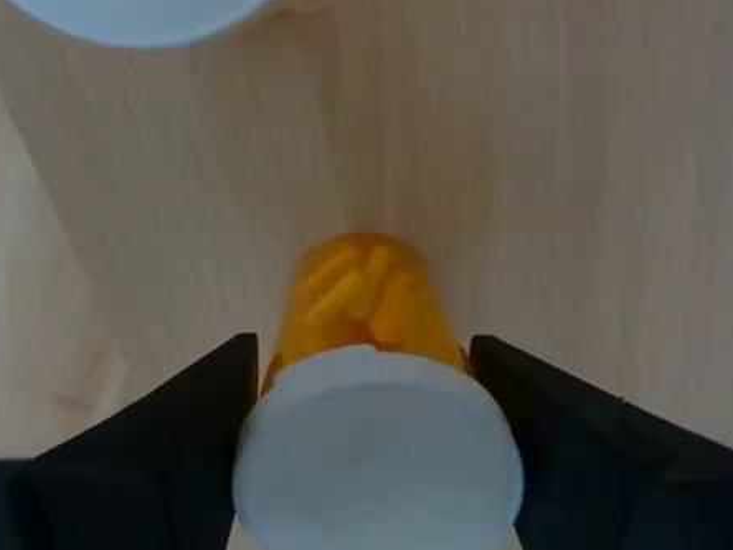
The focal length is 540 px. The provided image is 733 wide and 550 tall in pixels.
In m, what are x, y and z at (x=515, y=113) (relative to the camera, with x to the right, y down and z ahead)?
(0.034, -0.037, 0.124)

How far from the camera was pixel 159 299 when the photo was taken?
0.140 m

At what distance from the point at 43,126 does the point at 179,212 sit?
3.7 cm

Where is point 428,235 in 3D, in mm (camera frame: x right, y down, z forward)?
(15, -10, 136)

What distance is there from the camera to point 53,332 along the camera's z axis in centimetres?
19.2

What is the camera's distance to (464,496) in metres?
0.079

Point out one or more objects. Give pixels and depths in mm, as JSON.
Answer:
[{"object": "white cap", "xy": [291, 374], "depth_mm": 80}]

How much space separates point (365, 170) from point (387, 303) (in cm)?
3.3

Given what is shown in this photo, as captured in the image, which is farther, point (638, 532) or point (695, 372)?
point (695, 372)

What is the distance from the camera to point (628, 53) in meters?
0.120

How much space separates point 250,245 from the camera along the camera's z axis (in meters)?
0.135

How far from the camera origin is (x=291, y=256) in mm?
137

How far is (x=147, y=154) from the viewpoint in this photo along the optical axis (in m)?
0.124

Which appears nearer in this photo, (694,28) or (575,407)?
(575,407)

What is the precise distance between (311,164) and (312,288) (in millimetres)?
30

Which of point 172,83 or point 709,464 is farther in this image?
point 172,83

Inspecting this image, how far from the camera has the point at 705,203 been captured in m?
0.136

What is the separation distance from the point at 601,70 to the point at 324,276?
0.077 metres
